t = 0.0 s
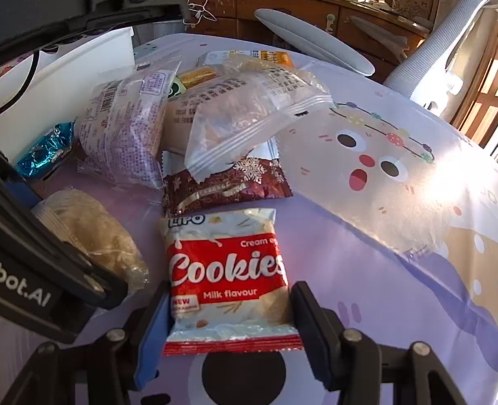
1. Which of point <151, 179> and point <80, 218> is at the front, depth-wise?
point <80, 218>
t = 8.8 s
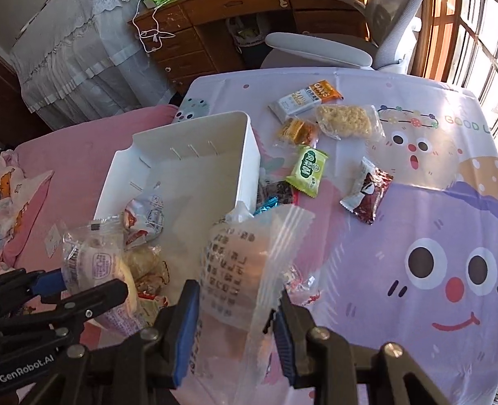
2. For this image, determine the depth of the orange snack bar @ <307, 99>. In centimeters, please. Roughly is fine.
about 41 cm
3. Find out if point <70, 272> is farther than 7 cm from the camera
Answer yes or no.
yes
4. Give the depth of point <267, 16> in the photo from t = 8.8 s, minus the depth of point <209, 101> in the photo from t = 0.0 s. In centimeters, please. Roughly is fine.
106 cm
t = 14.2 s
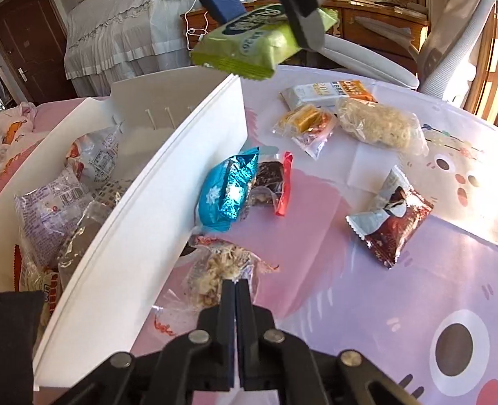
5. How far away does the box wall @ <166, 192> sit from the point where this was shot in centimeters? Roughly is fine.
about 16 cm
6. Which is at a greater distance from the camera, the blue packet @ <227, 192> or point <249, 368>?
the blue packet @ <227, 192>
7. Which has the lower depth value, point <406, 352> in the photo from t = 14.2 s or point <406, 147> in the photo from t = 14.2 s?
point <406, 352> in the photo from t = 14.2 s
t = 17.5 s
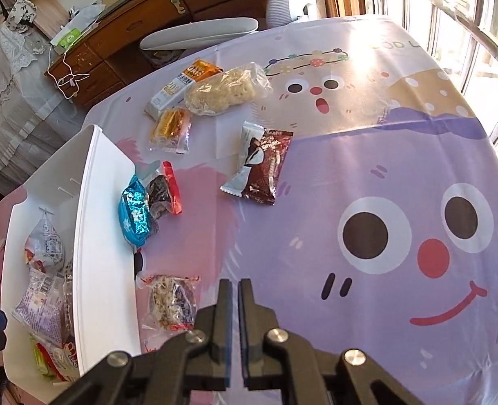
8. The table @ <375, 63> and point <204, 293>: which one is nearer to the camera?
point <204, 293>
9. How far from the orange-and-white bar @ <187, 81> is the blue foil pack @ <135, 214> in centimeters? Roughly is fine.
about 22 cm
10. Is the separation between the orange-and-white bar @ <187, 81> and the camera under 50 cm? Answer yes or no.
yes
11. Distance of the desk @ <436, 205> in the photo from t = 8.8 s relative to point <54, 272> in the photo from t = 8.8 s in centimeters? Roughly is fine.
about 45 cm
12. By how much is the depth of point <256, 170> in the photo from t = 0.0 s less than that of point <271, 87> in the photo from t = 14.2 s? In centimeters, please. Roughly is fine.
21 cm
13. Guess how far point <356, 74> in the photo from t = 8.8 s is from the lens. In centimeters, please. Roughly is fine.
about 43 cm
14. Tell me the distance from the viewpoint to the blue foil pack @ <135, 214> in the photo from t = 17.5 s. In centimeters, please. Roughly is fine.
about 23 cm
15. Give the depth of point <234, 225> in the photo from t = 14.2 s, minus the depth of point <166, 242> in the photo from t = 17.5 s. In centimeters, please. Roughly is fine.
-4 cm
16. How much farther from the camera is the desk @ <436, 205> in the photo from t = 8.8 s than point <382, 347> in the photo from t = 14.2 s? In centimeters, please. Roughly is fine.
16 cm
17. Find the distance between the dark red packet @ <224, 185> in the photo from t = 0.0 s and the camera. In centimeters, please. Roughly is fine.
about 15 cm
